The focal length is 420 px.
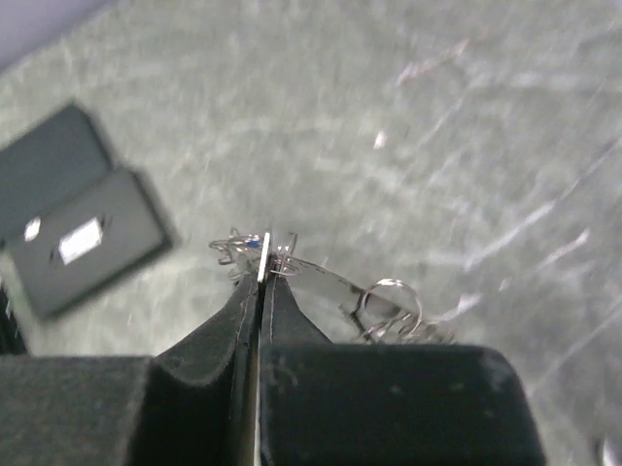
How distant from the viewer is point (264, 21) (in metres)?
0.47

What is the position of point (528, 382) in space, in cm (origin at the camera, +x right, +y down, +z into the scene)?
(19.0, 13.2, 38.1)

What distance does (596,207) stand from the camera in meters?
0.40

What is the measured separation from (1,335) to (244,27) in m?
0.43

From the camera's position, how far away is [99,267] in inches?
16.27

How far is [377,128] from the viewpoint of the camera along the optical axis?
1.426 feet

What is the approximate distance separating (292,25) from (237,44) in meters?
0.06

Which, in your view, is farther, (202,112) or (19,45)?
(19,45)

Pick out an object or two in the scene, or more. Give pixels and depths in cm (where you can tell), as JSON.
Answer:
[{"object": "thin silver keyring", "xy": [262, 254]}, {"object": "dark box", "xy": [68, 218], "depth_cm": 42.6}, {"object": "smaller ring", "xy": [390, 296]}]

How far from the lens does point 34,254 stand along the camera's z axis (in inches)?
16.63

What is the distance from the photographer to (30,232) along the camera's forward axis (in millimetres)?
427

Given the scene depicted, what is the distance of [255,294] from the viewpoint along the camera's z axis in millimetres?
119

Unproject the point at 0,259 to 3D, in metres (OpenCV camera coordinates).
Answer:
(-0.351, 0.030, 0.451)

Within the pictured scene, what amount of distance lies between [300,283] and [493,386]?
1.266ft

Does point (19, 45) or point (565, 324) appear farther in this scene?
point (19, 45)

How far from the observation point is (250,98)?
1.492 feet

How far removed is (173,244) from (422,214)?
0.25 metres

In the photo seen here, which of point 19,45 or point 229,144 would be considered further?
point 19,45
